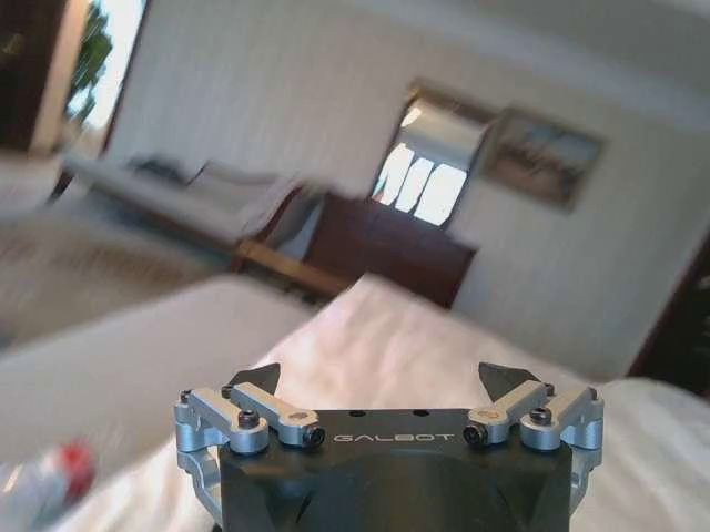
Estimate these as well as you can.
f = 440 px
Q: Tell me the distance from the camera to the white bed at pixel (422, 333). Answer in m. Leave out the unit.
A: 1.32
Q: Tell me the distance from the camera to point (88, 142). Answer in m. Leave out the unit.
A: 4.47
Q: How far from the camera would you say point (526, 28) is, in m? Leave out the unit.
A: 3.16
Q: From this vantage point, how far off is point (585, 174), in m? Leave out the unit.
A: 3.38
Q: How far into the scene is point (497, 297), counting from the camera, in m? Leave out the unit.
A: 3.60
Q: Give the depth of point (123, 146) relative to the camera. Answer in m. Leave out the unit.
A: 3.86
